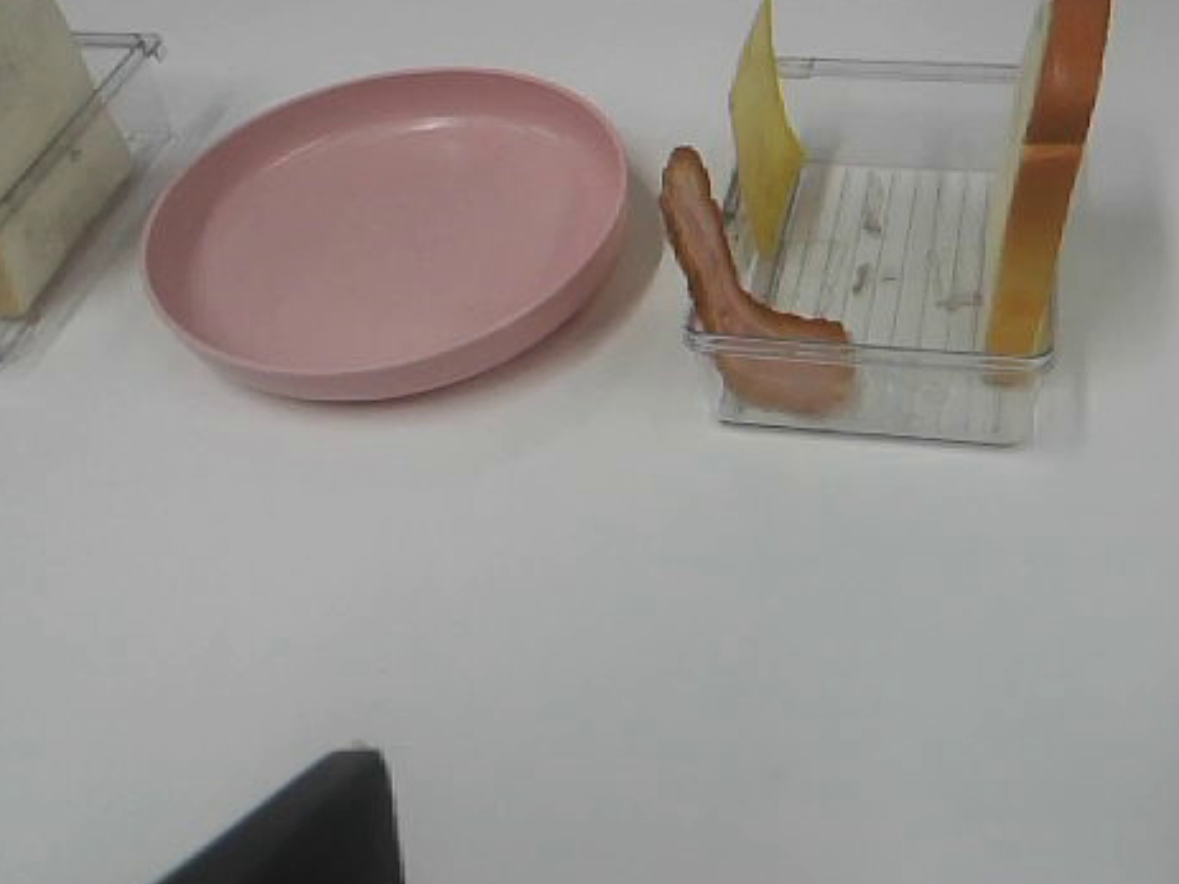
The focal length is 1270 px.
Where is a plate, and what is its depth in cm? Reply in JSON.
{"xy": [385, 235], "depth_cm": 56.9}
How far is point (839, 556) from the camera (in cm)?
44.6
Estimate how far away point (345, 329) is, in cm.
53.0
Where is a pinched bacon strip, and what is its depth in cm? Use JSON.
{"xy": [811, 388], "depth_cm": 46.6}
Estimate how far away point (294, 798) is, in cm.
10.5
